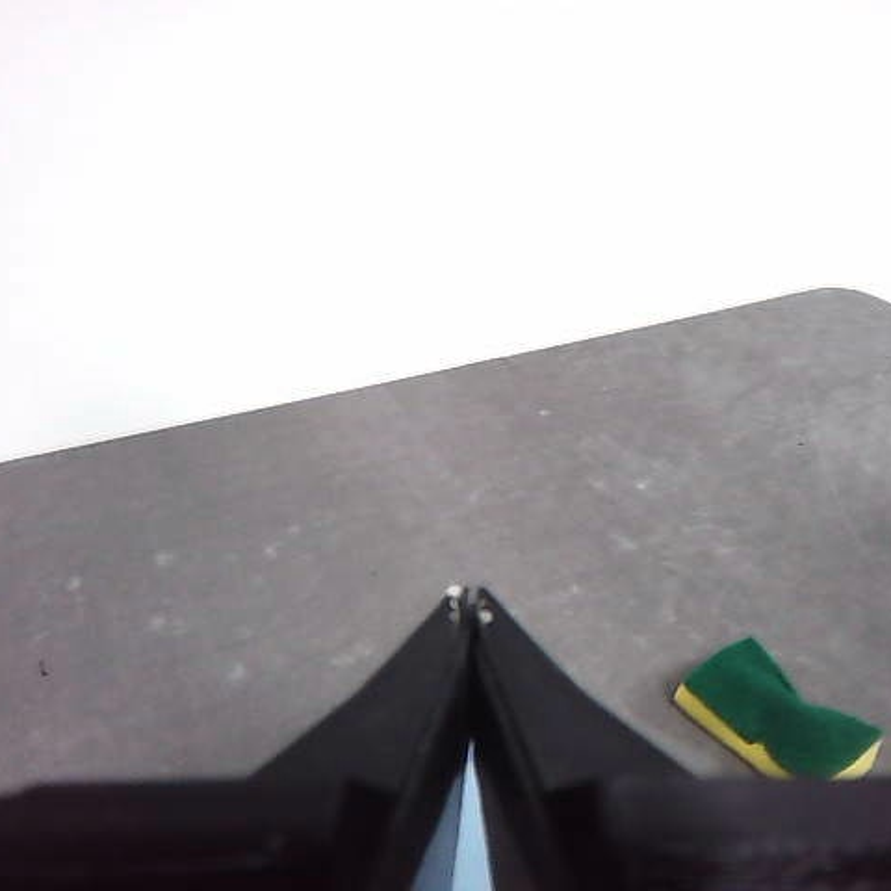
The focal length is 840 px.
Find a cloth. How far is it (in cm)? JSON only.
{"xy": [780, 710], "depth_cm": 50.6}
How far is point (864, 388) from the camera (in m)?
0.920
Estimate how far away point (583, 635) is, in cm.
60.5
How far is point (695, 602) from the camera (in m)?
0.638
